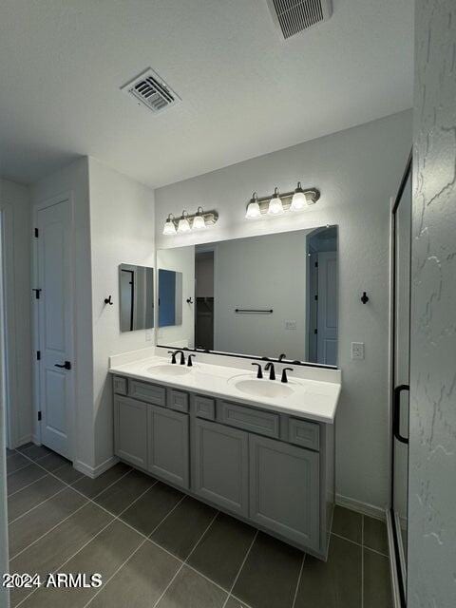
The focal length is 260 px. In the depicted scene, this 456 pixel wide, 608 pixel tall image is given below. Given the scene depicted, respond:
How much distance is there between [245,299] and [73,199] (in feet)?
5.54

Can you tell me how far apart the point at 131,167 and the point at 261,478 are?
2566 millimetres

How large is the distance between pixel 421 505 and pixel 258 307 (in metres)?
1.71

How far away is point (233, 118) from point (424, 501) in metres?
1.99

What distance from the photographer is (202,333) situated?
240 centimetres

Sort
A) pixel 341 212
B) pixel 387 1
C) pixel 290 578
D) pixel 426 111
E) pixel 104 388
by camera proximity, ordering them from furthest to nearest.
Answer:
1. pixel 104 388
2. pixel 341 212
3. pixel 290 578
4. pixel 387 1
5. pixel 426 111

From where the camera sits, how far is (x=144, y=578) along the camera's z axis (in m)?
1.33

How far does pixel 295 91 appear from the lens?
144 centimetres

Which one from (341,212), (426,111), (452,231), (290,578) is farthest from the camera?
(341,212)

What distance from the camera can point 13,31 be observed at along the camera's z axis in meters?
1.11

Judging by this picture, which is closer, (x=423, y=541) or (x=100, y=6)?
(x=423, y=541)

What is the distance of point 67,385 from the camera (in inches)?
89.0

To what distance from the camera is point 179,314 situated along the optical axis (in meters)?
2.61

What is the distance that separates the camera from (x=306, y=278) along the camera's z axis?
1.92 m

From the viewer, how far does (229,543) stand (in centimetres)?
150

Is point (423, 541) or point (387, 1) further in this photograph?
point (387, 1)

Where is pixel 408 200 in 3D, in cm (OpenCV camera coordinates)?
(78, -45, 110)

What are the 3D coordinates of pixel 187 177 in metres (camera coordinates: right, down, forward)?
(-0.38, -1.20, 2.42)

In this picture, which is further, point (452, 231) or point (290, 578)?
point (290, 578)

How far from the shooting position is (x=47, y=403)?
245cm

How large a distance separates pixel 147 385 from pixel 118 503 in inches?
32.1

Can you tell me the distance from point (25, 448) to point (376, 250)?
3522 millimetres

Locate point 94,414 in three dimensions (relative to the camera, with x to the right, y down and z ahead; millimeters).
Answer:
(-1100, 912, 2104)
